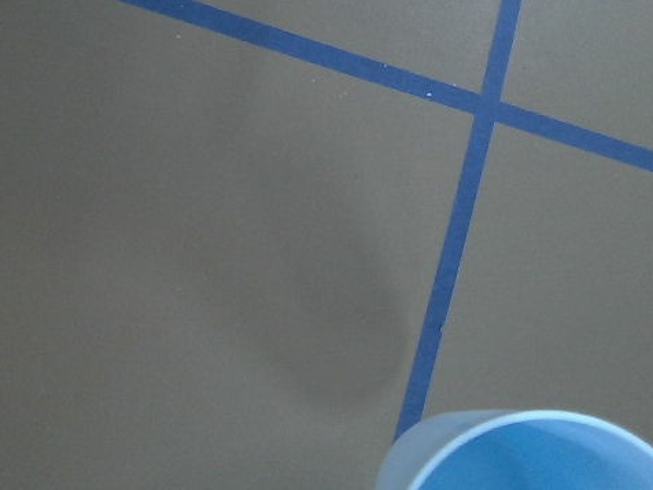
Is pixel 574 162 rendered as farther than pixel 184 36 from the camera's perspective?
Yes

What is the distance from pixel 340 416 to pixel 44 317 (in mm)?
130

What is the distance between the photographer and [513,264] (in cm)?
29.5

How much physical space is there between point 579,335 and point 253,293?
155 mm

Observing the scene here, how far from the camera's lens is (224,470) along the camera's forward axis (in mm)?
273

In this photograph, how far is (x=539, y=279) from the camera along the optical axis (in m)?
0.297

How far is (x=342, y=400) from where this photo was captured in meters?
0.281

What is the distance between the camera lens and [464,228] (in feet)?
0.951

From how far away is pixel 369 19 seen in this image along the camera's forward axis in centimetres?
28.1

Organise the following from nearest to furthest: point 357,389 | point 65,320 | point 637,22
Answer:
1. point 65,320
2. point 357,389
3. point 637,22

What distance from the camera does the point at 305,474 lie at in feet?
0.915

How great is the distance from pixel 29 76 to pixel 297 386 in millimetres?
169

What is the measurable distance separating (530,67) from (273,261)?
0.492ft

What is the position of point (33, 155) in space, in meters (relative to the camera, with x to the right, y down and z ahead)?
(-0.118, -0.036, 0.257)

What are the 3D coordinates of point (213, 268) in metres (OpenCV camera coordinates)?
(-0.048, 0.010, 0.270)

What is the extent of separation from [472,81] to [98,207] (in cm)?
17.4

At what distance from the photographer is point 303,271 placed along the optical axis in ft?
0.909

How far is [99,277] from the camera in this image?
0.861 feet

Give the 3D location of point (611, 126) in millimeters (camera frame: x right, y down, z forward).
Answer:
(137, -57, 302)

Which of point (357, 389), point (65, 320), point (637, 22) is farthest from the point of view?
point (637, 22)

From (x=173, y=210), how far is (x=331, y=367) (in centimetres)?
9.5

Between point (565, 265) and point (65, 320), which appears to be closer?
point (65, 320)

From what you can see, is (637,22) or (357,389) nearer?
(357,389)
